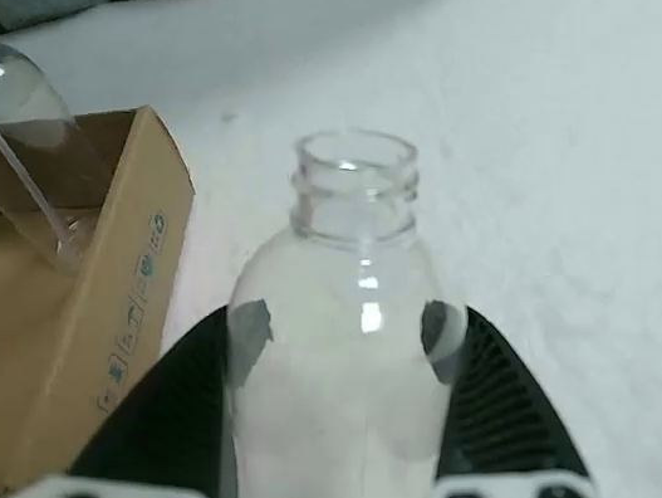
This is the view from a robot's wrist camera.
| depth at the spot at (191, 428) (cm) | 9.5 |
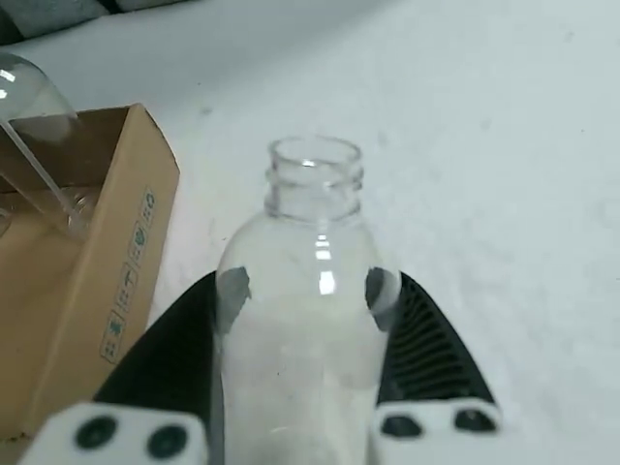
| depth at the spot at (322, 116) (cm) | 28.0 |
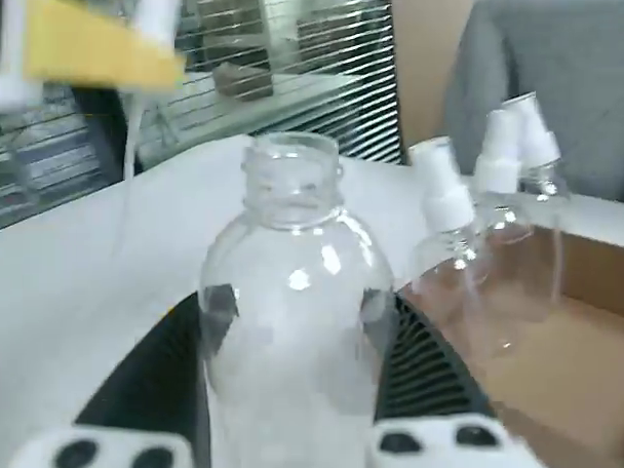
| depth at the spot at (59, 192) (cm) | 66.5 |
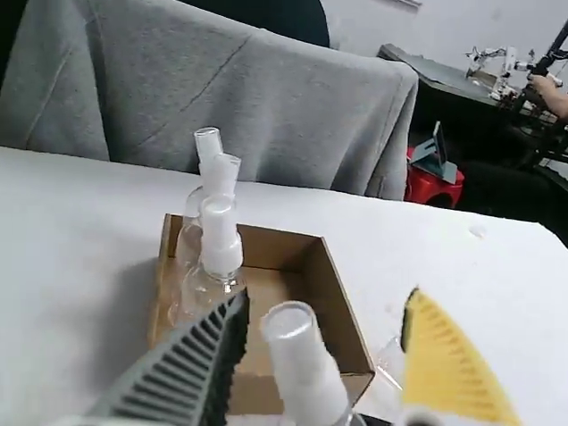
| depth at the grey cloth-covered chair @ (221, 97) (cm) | 45.0 |
